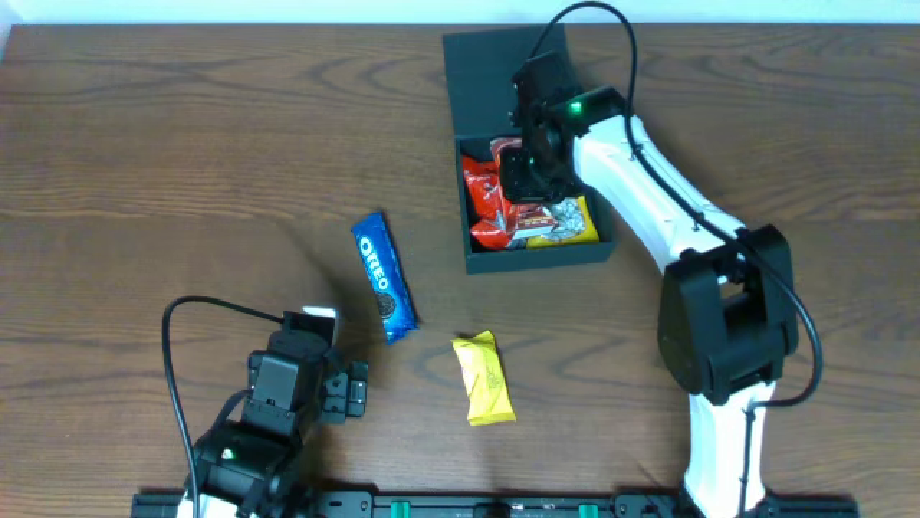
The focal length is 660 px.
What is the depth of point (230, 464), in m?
0.561
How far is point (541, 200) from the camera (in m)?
0.807
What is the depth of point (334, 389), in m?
0.734
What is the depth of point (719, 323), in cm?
49.7
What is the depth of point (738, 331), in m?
0.518
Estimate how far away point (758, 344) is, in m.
0.517
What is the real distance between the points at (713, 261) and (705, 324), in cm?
5.0
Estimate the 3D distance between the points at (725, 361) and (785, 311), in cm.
6.0
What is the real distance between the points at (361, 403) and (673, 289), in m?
0.407
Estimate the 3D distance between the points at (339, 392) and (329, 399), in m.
0.015
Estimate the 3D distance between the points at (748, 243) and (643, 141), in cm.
14.4
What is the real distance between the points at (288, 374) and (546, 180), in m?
0.361
